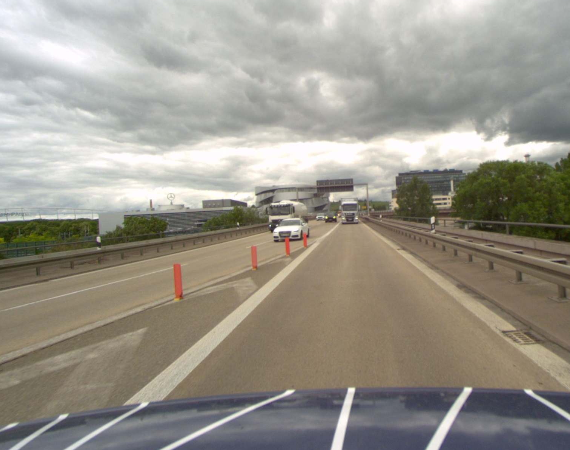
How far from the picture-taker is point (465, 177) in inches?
2856

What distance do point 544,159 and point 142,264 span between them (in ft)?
256

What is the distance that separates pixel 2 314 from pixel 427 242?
12.8 meters

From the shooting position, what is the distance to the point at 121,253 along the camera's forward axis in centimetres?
1777

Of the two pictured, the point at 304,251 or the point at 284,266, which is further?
the point at 304,251

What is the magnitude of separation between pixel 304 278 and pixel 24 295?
26.6ft

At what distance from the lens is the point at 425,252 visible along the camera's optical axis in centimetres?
1228

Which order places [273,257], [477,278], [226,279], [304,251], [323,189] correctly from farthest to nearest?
[323,189] > [304,251] > [273,257] > [226,279] > [477,278]

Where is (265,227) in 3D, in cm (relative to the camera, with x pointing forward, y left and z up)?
(4158, 184, -33)

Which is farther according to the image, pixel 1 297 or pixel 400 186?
pixel 400 186

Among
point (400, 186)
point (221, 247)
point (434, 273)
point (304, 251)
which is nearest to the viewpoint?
point (434, 273)

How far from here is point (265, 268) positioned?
444 inches

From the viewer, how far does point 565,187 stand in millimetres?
63395

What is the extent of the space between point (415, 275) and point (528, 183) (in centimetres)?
6747

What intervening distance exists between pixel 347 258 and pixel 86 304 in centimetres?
737

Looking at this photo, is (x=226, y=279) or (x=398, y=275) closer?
(x=398, y=275)

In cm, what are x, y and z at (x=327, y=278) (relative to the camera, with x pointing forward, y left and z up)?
(891, -116, -139)

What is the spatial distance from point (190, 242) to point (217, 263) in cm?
1217

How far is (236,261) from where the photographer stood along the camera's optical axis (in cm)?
1422

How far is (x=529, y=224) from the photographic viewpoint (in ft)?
201

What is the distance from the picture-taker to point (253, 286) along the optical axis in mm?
8708

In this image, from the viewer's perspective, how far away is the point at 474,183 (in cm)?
6592

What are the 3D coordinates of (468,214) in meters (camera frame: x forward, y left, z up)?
(68.89, -40.12, 2.15)
